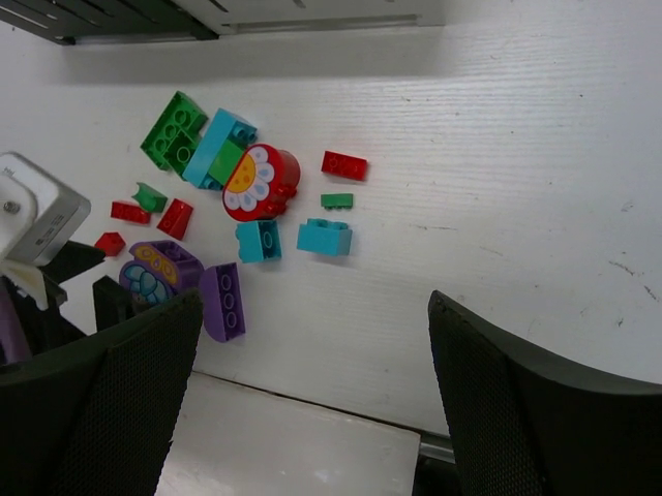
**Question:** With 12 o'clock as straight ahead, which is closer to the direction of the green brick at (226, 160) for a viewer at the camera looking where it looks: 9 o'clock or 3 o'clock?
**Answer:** 9 o'clock

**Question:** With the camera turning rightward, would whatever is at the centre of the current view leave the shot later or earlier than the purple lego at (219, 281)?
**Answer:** later

